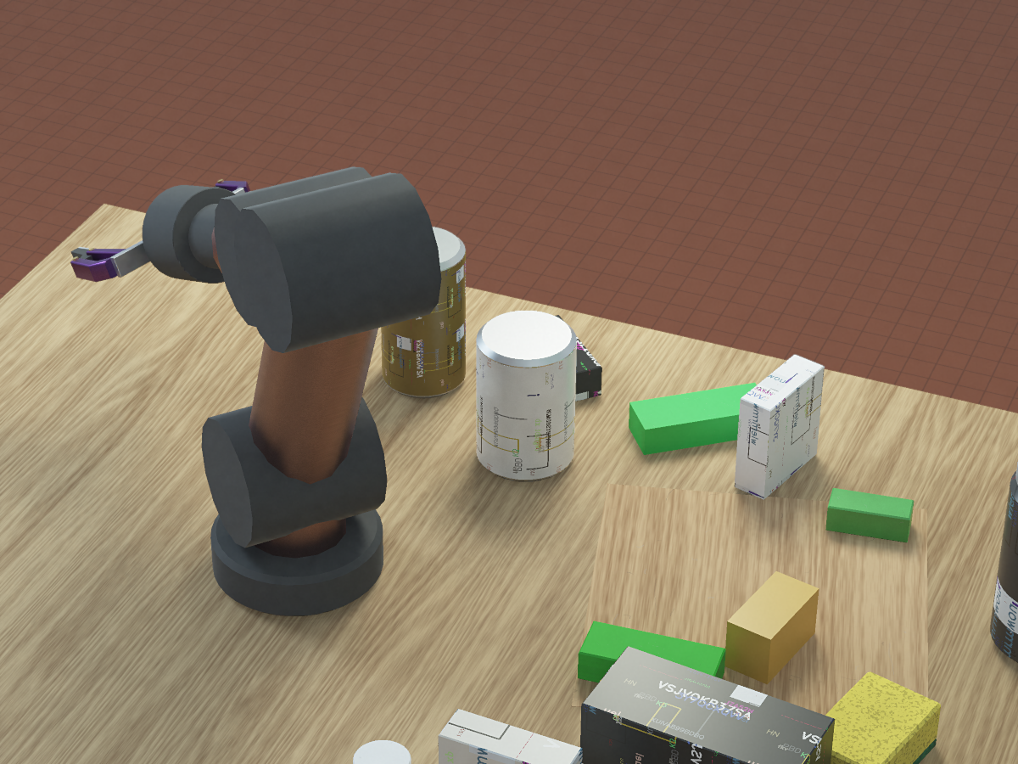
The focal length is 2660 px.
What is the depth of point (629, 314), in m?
3.333
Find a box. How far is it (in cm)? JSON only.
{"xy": [779, 426], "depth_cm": 194.7}
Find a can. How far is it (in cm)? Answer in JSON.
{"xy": [525, 396], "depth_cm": 194.0}
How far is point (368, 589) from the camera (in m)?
1.873
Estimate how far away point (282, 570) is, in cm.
184.1
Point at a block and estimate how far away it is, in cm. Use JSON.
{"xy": [771, 627], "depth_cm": 178.6}
